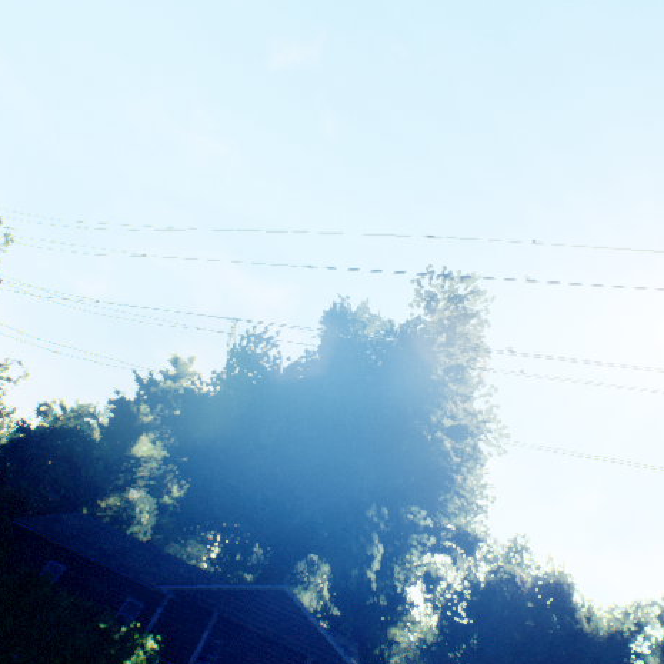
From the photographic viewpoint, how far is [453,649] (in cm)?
4830

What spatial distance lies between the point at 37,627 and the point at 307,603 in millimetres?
60046

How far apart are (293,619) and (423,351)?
1585cm

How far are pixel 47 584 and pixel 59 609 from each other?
81 centimetres

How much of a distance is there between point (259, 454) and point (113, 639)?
18608 millimetres

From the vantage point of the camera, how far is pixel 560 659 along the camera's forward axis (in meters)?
43.7

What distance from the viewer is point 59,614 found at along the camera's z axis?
14091 mm

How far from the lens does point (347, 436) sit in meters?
28.1

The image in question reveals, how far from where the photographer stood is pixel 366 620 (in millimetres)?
33090

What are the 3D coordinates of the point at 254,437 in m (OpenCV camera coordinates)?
(-4.78, 7.14, 30.39)

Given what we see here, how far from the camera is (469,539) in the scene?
44011 mm

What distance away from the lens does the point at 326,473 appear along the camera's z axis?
1024 inches

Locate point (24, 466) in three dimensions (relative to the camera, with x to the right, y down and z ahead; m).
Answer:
(-35.31, 16.18, 57.43)

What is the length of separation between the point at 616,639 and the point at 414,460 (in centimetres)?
2964

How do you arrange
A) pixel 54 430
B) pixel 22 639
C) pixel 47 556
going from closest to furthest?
pixel 22 639 < pixel 47 556 < pixel 54 430

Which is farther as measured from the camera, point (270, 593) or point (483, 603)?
point (483, 603)

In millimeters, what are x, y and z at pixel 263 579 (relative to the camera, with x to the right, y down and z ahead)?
(-4872, 18815, 34634)

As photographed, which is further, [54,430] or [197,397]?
[54,430]

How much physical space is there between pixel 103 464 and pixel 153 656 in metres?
30.6

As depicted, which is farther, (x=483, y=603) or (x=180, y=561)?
(x=483, y=603)

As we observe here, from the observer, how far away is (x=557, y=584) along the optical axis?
1798 inches

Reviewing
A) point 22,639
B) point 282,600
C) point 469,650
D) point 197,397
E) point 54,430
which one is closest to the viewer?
point 22,639

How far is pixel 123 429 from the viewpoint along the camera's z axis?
4601 centimetres
